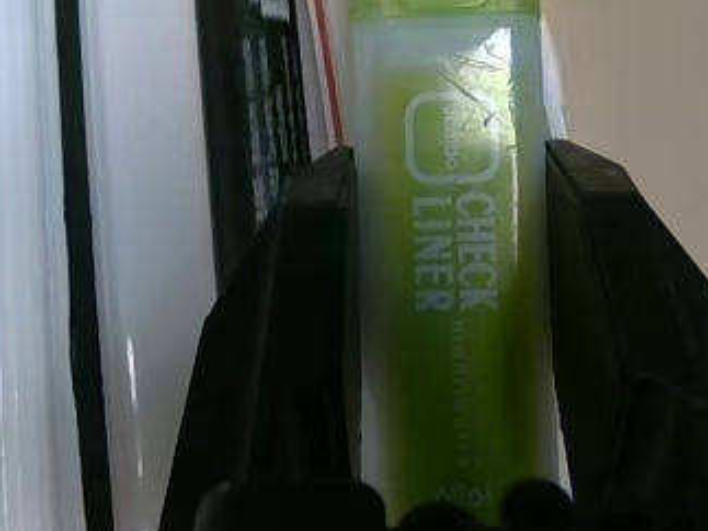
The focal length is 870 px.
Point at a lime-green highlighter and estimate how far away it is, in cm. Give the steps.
Location: (441, 86)
Endpoints: (356, 149), (545, 143)
Apparent size = √((545 − 356)² + (149 − 143)²) = 189 px
Real size ≈ 2.4 cm
Distance = focal length × real size / apparent size = 870 × 2.4 / 189 = 11.0 cm
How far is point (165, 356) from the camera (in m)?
0.15
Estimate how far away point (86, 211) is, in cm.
15.5
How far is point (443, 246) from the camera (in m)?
0.11
